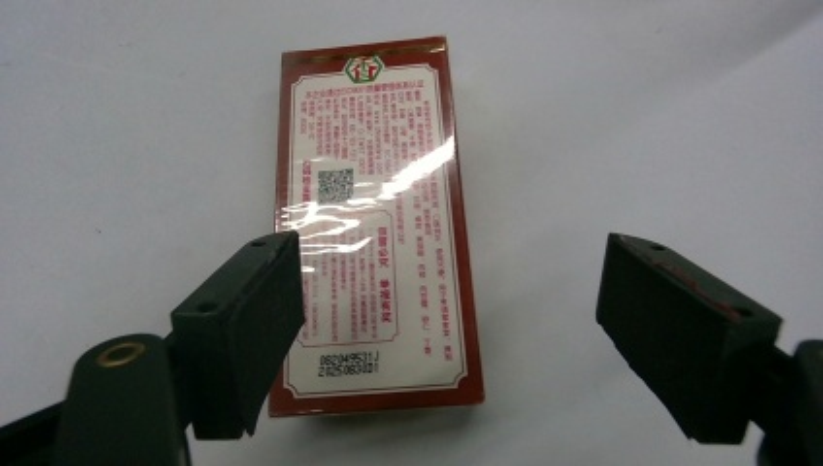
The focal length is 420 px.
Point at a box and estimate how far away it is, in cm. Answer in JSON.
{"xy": [385, 354], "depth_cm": 11.7}
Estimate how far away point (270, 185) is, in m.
0.162
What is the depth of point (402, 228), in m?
0.128
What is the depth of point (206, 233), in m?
0.157
